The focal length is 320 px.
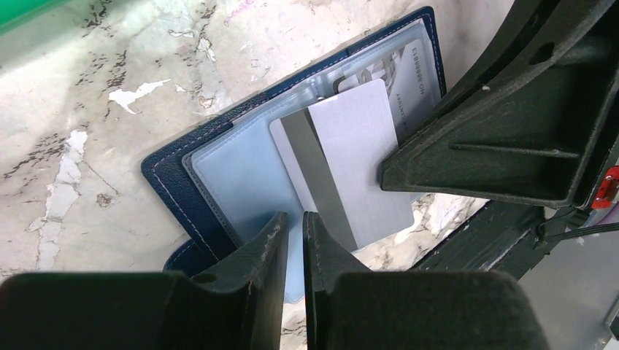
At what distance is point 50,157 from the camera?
0.105m

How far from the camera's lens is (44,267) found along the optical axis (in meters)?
0.113

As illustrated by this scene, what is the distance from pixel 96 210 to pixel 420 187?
0.138m

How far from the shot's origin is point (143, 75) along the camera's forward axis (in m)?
0.112

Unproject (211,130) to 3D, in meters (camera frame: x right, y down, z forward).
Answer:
(-0.040, -0.019, 0.125)

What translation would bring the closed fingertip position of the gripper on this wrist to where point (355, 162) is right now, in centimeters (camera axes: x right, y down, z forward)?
(2.8, -2.7, 0.8)

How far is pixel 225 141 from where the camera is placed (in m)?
0.128

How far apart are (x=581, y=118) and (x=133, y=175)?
0.176 meters

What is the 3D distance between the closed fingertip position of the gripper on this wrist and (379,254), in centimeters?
8.2

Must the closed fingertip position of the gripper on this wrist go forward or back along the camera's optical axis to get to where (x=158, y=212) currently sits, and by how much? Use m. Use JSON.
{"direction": "back", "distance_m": 0.021}

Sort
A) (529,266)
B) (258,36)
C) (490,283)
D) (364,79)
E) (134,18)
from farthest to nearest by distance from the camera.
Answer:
(529,266) > (364,79) > (258,36) > (134,18) > (490,283)

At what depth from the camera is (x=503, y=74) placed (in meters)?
0.127

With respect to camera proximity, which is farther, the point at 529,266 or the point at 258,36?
the point at 529,266

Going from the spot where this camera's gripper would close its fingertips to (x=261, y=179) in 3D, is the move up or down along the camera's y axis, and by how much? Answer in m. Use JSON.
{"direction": "up", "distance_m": 0.019}

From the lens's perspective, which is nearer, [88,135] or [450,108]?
[88,135]

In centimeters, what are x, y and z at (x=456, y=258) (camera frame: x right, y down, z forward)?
(11.8, 6.5, 25.7)

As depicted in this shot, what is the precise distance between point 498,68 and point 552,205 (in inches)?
2.54

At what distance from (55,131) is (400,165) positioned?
13.5cm

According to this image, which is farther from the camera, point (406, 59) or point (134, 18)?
point (406, 59)

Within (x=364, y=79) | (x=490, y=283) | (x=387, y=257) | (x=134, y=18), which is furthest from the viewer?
(x=387, y=257)

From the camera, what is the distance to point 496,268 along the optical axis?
292 mm

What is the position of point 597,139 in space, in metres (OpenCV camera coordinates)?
(0.112, -0.015, 0.123)

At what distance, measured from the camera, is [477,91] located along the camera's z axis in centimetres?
13.3

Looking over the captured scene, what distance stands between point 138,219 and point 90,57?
0.060 metres

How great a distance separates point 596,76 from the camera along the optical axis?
0.382 ft

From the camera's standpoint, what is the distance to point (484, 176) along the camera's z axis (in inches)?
5.86
